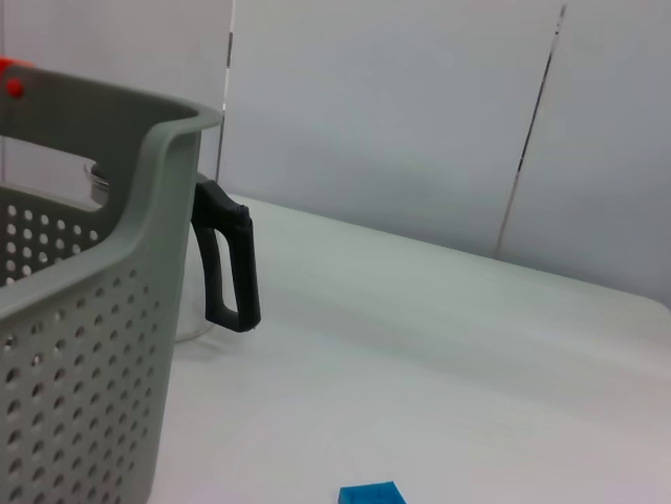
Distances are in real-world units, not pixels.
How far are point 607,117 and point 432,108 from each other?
202 millimetres

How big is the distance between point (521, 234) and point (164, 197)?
2.160 feet

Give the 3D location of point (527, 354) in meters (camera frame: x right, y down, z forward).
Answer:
(0.174, 0.085, 0.561)

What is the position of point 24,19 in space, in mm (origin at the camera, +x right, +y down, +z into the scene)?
(-387, -302, 821)

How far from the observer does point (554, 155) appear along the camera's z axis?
780 mm

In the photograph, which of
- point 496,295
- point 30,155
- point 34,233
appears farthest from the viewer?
point 496,295

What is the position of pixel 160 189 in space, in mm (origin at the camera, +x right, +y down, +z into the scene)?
(-60, -24, 230)

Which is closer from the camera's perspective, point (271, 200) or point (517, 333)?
point (517, 333)

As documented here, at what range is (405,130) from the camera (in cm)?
81.3

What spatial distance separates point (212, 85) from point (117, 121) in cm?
56.2

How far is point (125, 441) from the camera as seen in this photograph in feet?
0.865

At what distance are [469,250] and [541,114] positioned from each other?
19.0 cm

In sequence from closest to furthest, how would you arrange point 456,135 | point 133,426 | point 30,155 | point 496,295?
point 133,426, point 30,155, point 496,295, point 456,135

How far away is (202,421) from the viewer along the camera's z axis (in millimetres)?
397

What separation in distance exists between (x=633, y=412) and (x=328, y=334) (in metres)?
0.244

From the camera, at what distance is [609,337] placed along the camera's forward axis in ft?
2.056

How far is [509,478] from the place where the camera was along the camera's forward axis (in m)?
0.394

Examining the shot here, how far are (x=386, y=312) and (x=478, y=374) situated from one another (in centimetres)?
11.4

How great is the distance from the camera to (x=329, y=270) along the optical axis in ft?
2.210

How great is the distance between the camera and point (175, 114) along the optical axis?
0.282 meters

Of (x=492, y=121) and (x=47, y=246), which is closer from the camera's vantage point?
(x=47, y=246)

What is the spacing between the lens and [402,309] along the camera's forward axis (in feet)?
1.996

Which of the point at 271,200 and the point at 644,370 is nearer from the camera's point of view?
the point at 644,370
